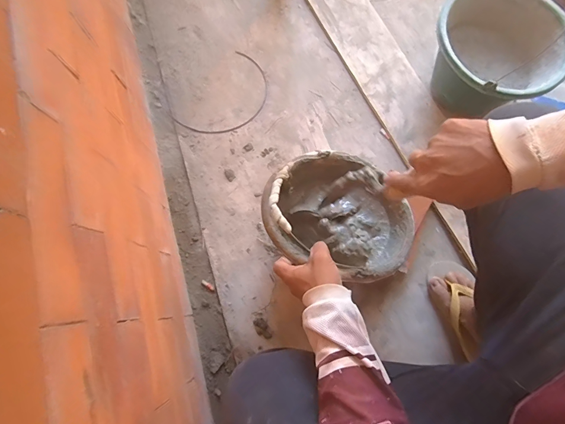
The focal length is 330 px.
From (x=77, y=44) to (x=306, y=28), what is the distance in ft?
1.818

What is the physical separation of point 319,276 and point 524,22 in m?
0.742

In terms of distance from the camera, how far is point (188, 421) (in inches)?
21.14

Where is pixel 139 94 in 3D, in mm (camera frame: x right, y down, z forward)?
(-327, -269, 795)

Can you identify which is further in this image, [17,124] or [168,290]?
[168,290]

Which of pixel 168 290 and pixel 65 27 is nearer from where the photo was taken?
pixel 65 27

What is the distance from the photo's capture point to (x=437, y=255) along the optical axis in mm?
721

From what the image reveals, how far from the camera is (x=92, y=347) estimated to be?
351 millimetres

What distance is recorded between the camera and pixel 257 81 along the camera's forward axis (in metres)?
0.841

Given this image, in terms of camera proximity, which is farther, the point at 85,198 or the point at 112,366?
the point at 85,198

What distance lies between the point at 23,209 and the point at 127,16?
2.563 feet

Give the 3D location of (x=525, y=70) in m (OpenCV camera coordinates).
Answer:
(0.538, -0.311, 0.721)

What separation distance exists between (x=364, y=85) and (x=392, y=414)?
71.7cm

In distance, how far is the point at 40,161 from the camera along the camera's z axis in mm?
352

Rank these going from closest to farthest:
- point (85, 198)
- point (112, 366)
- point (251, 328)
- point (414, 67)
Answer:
point (112, 366) → point (85, 198) → point (251, 328) → point (414, 67)

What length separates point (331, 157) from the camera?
0.611 metres

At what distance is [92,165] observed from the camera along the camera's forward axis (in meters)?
0.466

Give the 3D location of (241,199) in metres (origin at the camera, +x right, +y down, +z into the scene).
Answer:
(-0.092, -0.028, 0.769)

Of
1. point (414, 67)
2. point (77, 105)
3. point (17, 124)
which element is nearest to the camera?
point (17, 124)

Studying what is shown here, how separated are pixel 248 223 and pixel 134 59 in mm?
488

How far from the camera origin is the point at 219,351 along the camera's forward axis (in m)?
0.690

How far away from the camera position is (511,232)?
0.452 metres

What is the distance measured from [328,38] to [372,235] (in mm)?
545
